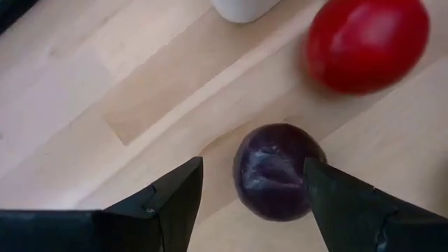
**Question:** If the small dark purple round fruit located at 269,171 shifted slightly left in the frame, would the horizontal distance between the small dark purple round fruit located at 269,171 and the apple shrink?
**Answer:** no

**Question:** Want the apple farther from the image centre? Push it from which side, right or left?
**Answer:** left

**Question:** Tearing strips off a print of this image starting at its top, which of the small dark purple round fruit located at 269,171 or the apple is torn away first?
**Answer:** the apple

